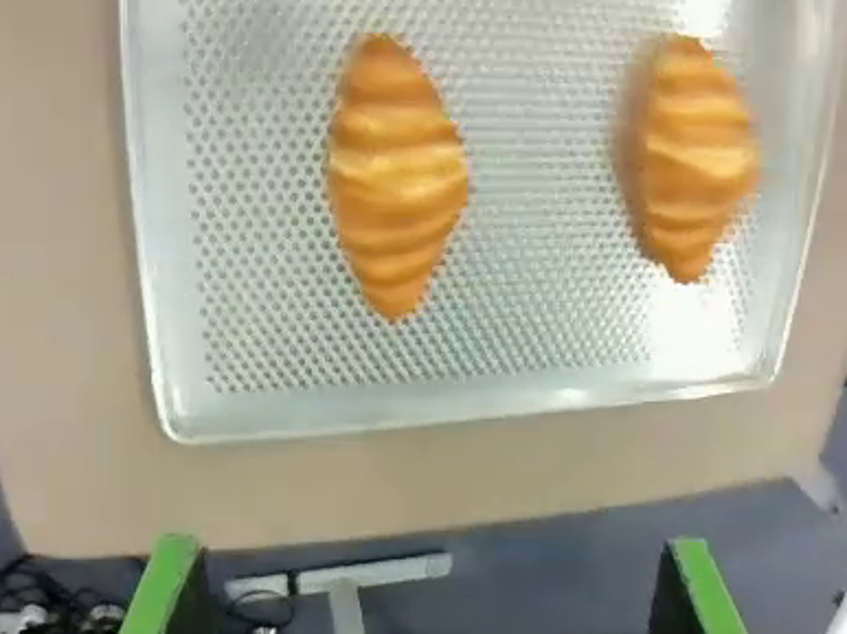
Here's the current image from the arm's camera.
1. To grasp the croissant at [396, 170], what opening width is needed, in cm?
around 6.6 cm
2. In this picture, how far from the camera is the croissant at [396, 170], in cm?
around 36.5 cm
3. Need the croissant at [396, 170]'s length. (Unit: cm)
around 14.1 cm
